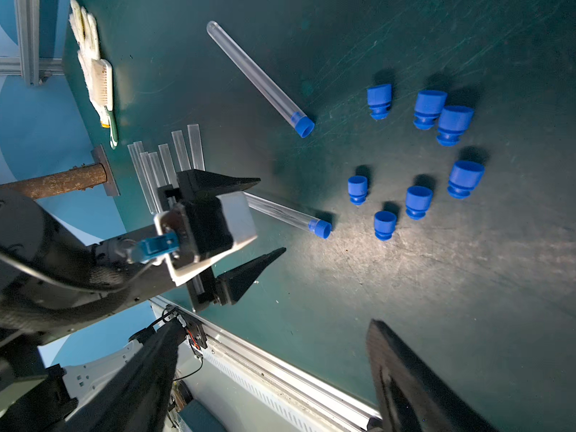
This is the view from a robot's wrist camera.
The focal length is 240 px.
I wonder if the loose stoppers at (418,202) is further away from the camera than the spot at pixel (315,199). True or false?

False

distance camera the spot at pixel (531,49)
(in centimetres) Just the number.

13.1

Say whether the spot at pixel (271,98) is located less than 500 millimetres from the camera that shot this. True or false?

True

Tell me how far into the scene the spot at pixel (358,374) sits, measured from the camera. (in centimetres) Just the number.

29.3

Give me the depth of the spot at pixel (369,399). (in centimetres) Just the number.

29.5

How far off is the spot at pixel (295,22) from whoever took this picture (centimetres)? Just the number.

19.6

